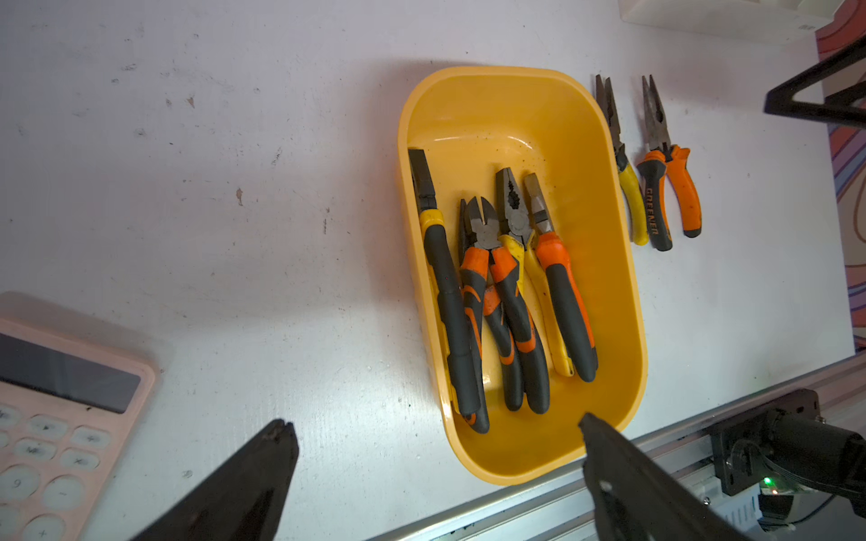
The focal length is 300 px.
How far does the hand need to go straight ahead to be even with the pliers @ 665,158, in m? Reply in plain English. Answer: Looking down the gripper's axis, the fingertips are behind the pliers @ 665,158 by 0.268 m.
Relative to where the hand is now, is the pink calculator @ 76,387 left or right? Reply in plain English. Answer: Relative to the end effector, the pink calculator @ 76,387 falls on the left.
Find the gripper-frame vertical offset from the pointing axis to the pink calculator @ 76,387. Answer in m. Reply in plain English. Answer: In the gripper's own frame, the vertical correction needed to align with the pink calculator @ 76,387 is 0.038 m down.
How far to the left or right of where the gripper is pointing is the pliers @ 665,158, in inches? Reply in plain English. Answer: The lateral shift required before the jaws line up with the pliers @ 665,158 is 9.6 in to the right.
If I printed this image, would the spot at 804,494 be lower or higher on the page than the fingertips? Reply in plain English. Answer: In the image, the spot at 804,494 appears lower than the fingertips.
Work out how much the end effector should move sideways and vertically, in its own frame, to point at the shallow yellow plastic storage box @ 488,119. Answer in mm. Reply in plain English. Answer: To line the gripper up with the shallow yellow plastic storage box @ 488,119 in its own frame, it should move 45 mm to the right and 77 mm up.
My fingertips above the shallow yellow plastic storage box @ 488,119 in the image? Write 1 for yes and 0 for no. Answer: 0.
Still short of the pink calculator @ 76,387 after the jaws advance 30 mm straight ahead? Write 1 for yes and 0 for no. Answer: 1
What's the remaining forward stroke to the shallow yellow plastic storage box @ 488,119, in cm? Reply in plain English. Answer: To be level with the shallow yellow plastic storage box @ 488,119, the gripper must still advance 20.8 cm.
